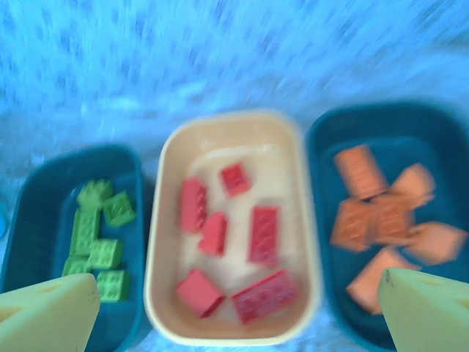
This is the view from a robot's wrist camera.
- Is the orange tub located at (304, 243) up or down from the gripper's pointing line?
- Down
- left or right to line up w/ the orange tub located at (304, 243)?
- Right
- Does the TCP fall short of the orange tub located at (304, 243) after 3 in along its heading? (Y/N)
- Y
